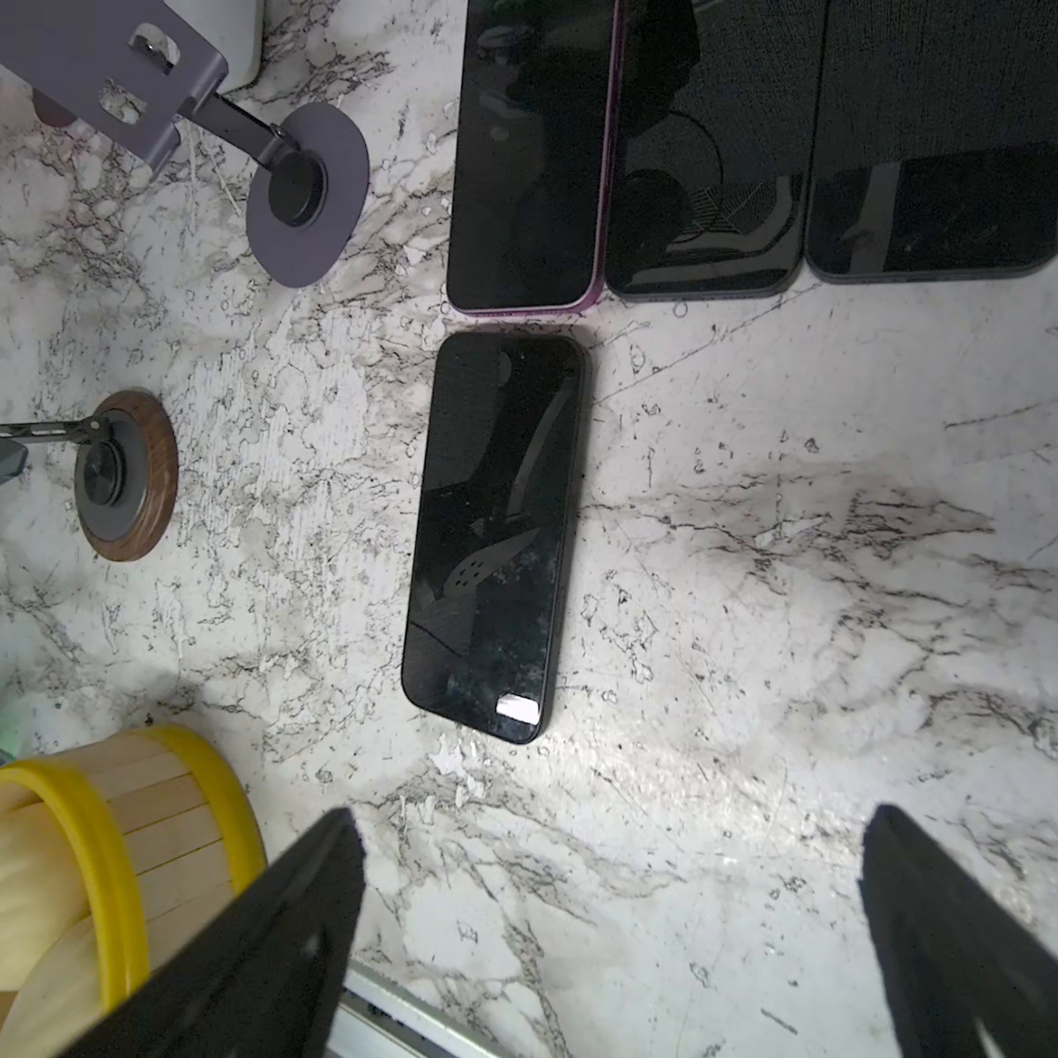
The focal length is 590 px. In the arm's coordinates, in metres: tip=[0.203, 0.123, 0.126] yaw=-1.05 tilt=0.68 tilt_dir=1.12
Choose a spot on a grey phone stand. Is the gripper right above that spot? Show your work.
Grey phone stand: at (118, 68)
Going straight down, the gripper lands at: (743, 694)
Gap right in the picture ≈ -0.225 m
Gap up in the picture ≈ 0.223 m
Picture right, in the arm's axes = (cos(yaw), sin(yaw)) = (cos(-1.05), sin(-1.05)) = (0.498, -0.867)
Picture up, in the arm's axes = (-sin(yaw), cos(yaw)) = (0.867, 0.498)
Move = gap right × picture right + gap up × picture up = -0.225 × (0.498, -0.867) + 0.223 × (0.867, 0.498) = (0.081, 0.306) m
Goal = tip + move = (0.203, 0.123) + (0.081, 0.306) = (0.284, 0.429) m
Length of the move = √(0.081² + 0.306²) = 0.317 m
Lined up (within 0.02 m)? 0.317 ≥ 0.02, so no
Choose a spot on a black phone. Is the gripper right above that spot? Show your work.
Black phone: at (718, 63)
Going straight down, the gripper lands at: (743, 694)
Gap right in the picture ≈ -0.002 m
Gap up in the picture ≈ 0.200 m
Picture right, in the arm's axes = (cos(yaw), sin(yaw)) = (cos(-1.05), sin(-1.05)) = (0.498, -0.867)
Picture up, in the arm's axes = (-sin(yaw), cos(yaw)) = (0.867, 0.498)
Move = gap right × picture right + gap up × picture up = -0.002 × (0.498, -0.867) + 0.200 × (0.867, 0.498) = (0.172, 0.101) m
Goal = tip + move = (0.203, 0.123) + (0.172, 0.101) = (0.375, 0.224) m
Length of the move = √(0.172² + 0.101²) = 0.199 m
Lined up (within 0.02 m)? 0.199 ≥ 0.02, so no
